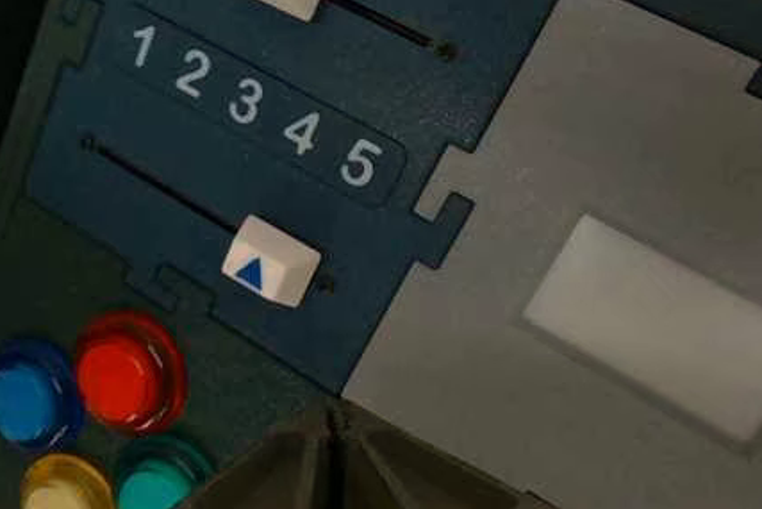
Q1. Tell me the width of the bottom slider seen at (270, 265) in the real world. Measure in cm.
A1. 2.0 cm

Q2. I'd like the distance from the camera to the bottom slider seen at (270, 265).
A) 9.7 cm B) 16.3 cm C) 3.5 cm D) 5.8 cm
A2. B

